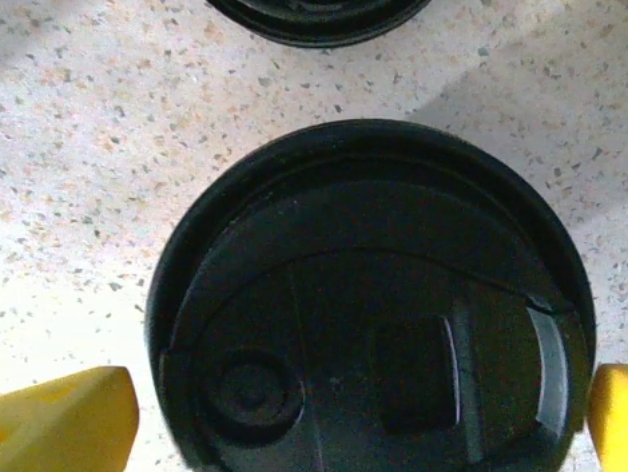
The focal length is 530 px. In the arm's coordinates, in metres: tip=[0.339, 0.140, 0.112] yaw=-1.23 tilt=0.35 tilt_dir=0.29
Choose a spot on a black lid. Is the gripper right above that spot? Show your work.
Black lid: pixel (370, 318)
Spot straight below the gripper: (361, 392)
Error right in the picture ≈ 0.002 m
Error up in the picture ≈ 0.015 m
Picture right, in the arm's axes = (cos(yaw), sin(yaw)) = (cos(-1.23), sin(-1.23)) = (0.334, -0.942)
Picture up, in the arm's axes = (-sin(yaw), cos(yaw)) = (0.942, 0.334)
Move = error right · picture right + error up · picture up = 0.002 · (0.334, -0.942) + 0.015 · (0.942, 0.334) = (0.015, 0.003) m
Goal = tip + move = (0.339, 0.140) + (0.015, 0.003) = (0.354, 0.143) m
Length of the move = √(0.015² + 0.003²) = 0.015 m
Lined up (within 0.02 m)? 0.015 < 0.02, so yes
